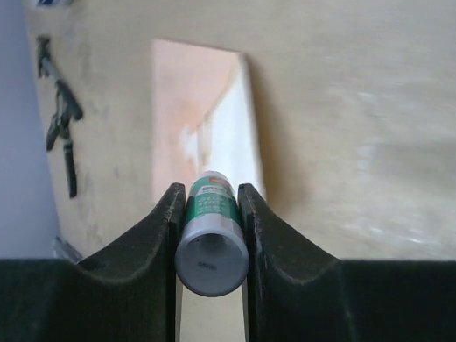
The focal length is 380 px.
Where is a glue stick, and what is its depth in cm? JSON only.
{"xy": [211, 257], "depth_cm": 10.7}
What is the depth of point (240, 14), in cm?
24.7
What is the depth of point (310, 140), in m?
0.22
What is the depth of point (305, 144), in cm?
22.3
